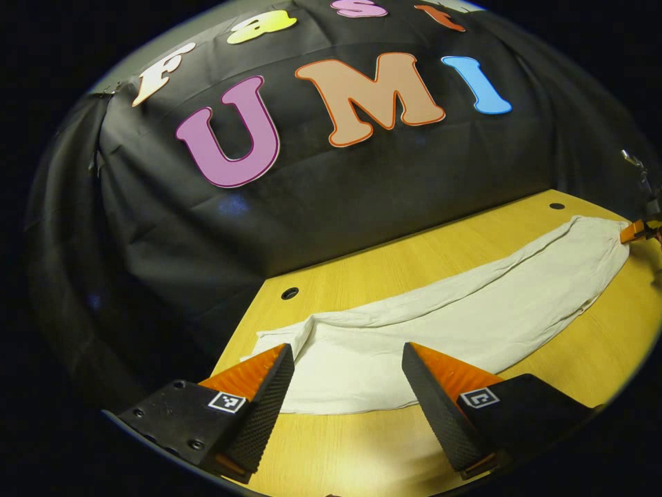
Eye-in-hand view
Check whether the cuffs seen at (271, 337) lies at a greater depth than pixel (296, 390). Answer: yes
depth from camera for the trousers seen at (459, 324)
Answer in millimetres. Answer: approx. 252 mm
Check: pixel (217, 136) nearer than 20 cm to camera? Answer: no
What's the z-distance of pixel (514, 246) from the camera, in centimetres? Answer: approx. 34.2 cm
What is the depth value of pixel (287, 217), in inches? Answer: approx. 22.0 in
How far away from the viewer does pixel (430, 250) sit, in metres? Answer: approx. 0.479 m
